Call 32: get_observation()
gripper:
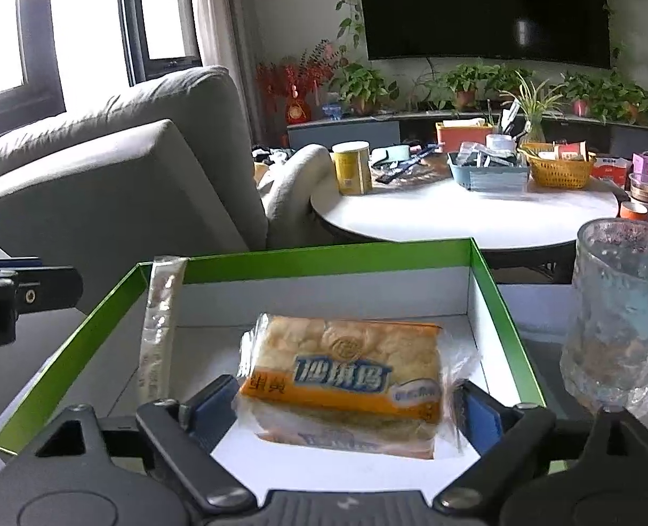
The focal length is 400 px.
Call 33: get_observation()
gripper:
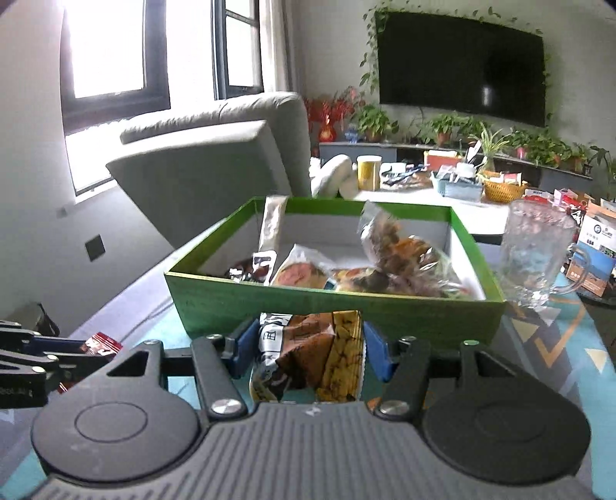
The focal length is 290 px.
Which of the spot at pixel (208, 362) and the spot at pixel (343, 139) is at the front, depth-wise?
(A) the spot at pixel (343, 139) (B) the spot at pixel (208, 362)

B

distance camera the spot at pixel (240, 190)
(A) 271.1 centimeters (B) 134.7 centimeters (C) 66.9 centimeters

C

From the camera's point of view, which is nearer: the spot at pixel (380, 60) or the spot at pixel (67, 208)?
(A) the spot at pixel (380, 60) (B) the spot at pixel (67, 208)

B

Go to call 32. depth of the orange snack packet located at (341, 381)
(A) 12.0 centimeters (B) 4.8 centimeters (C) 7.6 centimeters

A

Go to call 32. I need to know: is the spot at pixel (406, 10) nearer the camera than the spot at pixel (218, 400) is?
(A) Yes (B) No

B

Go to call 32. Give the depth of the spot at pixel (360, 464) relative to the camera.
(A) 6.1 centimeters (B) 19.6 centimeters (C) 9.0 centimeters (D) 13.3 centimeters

B

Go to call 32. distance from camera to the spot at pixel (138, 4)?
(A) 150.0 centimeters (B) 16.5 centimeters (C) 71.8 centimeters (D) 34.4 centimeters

A

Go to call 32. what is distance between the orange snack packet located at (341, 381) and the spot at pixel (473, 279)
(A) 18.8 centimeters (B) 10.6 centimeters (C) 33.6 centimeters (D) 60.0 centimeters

A

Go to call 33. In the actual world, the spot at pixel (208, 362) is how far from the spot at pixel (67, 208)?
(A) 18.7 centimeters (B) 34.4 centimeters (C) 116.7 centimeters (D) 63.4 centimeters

C

